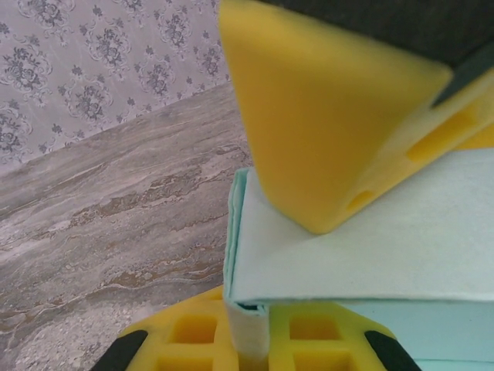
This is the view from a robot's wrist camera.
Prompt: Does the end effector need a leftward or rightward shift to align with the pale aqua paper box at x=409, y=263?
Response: right

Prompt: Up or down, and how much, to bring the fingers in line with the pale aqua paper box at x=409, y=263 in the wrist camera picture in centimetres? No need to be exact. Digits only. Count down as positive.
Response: -4

